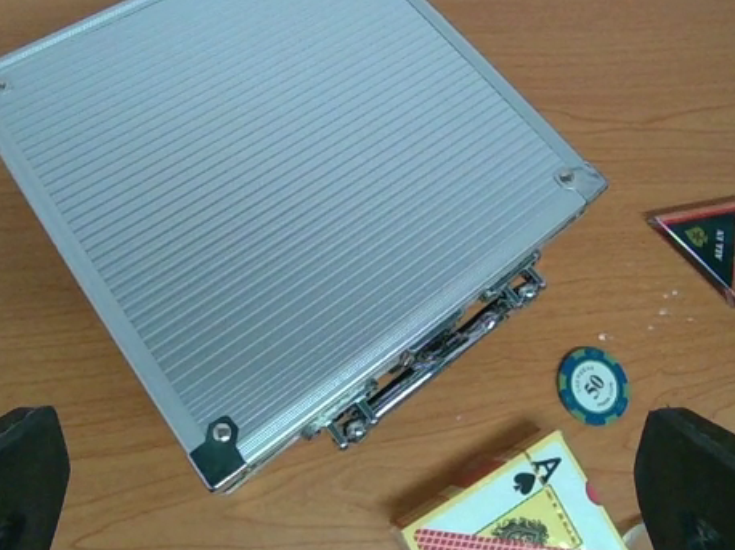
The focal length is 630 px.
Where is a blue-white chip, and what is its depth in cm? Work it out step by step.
Position in the image: (594, 387)
Opposite edges: (574, 350), (610, 422)
Size in pixels = √((610 − 574)² + (422 − 350)²) = 80 px
Physical size ≈ 4.0 cm
Depth = focal length × physical size ÷ size in pixels = 630 × 4.0 ÷ 80 = 31.5 cm
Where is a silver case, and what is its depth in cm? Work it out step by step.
Position in the image: (280, 173)
Opposite edges: (90, 301), (481, 54)
Size in pixels = √((481 − 90)² + (301 − 54)²) = 462 px
Physical size ≈ 20.1 cm
Depth = focal length × physical size ÷ size in pixels = 630 × 20.1 ÷ 462 = 27.4 cm
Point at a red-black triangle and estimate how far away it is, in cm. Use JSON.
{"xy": [708, 233], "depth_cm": 36.9}
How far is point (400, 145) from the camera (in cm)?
26.9
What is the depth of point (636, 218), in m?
0.370
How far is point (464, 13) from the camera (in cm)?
39.9
